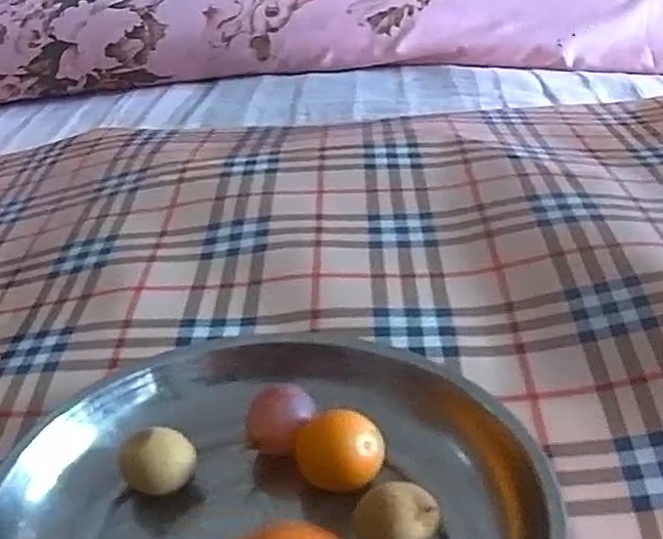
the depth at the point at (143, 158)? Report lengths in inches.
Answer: 23.4 in from the camera.
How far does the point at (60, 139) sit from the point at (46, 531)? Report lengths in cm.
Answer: Close to 55.6 cm.
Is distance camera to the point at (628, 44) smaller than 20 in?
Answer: no
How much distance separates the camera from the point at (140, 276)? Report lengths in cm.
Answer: 43.8 cm.
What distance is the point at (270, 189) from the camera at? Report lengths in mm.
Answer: The point at (270, 189) sits about 513 mm away.
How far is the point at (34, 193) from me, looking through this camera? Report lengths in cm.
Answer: It's about 58.6 cm away.
